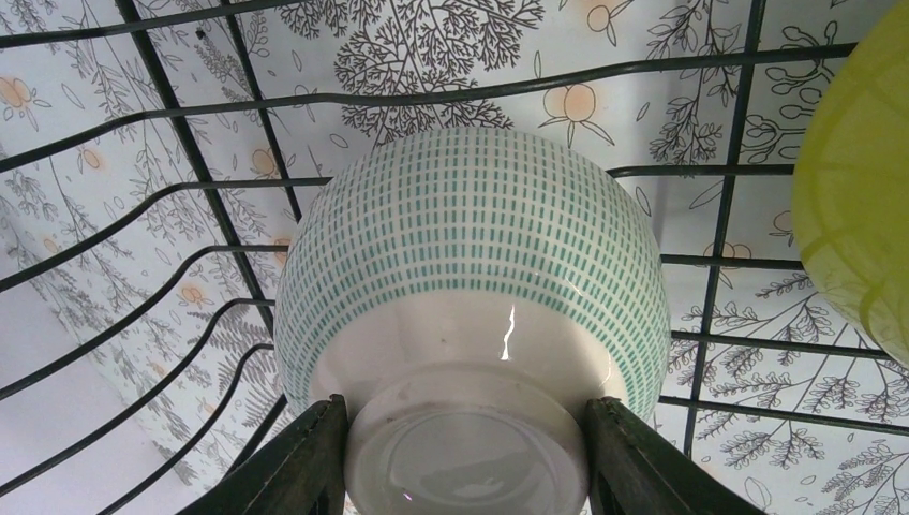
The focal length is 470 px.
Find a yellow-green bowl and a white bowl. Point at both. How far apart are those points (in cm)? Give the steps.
Yellow-green bowl: pixel (850, 187), depth: about 9.0 cm
White bowl: pixel (475, 311), depth: about 9.0 cm
Difference in the image plane: about 7.7 cm
Depth difference = 9.0 - 9.0 = 0.0 cm
Total distance = sqrt(difference in the image plane^2 + depth difference^2) = sqrt(7.7^2 + 0.0^2) = 7.7 cm
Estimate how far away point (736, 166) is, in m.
0.13
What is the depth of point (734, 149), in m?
0.13
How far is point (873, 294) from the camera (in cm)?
9.1
